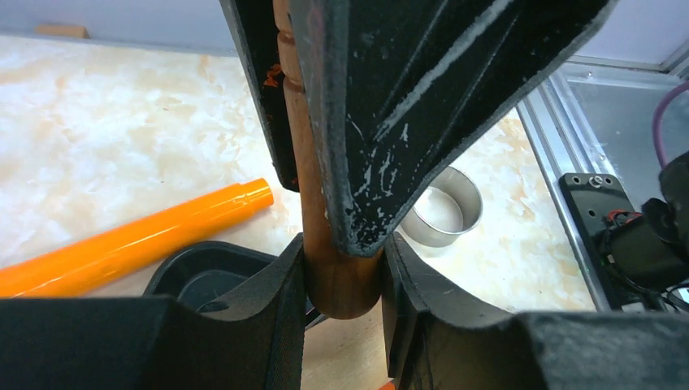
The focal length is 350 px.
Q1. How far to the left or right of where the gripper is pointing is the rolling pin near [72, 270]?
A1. left 7.2 in

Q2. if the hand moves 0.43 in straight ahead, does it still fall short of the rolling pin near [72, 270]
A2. yes

